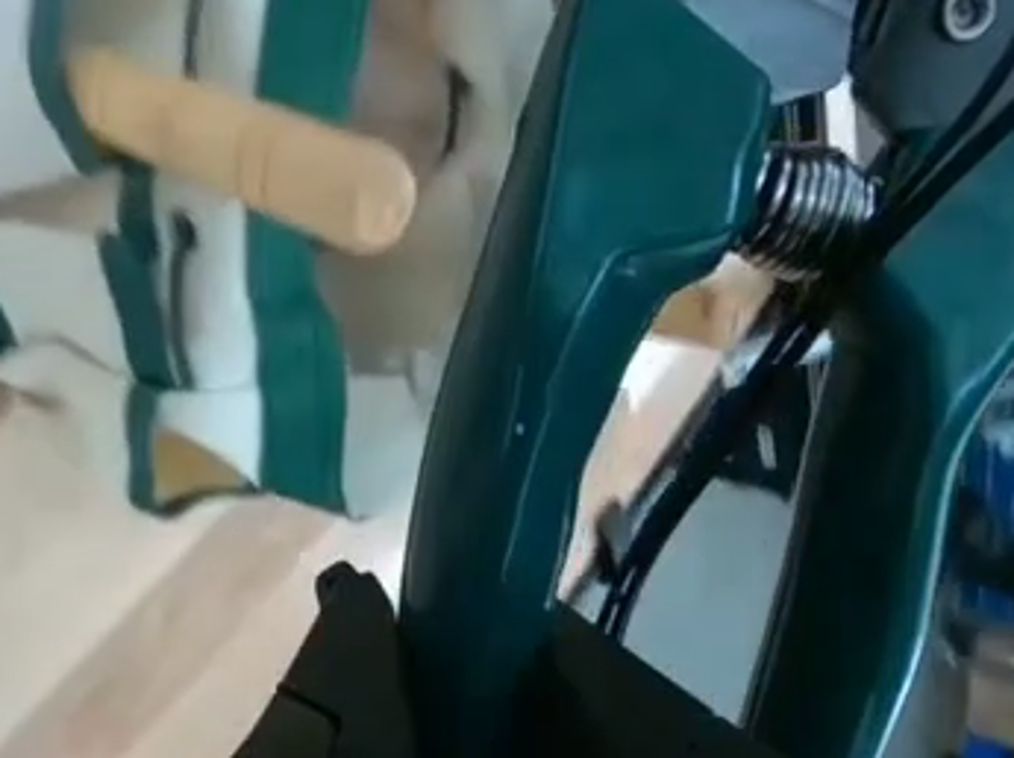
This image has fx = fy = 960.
grip width for the wooden trowel handle	0.6 inches
